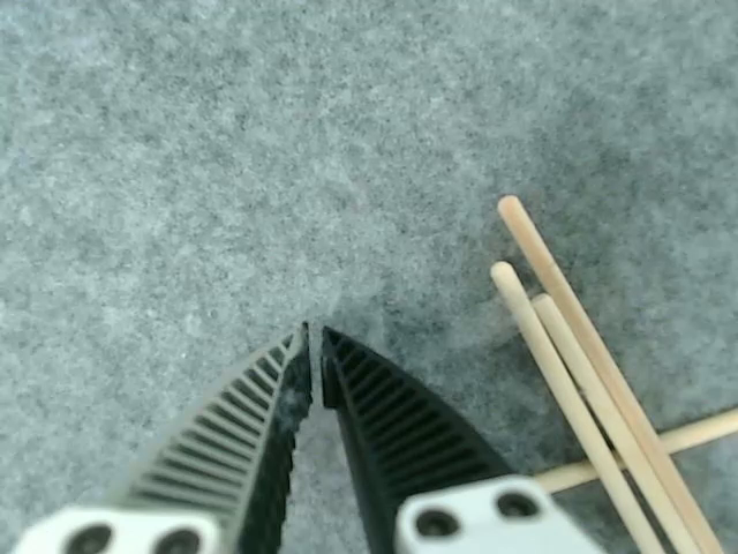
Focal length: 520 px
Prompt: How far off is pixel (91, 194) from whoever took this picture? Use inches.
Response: roughly 5.0 inches

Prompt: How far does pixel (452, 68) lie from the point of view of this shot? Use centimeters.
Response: roughly 13.2 centimeters

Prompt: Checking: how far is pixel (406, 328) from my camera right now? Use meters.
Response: roughly 0.137 meters

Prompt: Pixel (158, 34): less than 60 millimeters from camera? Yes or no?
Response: no

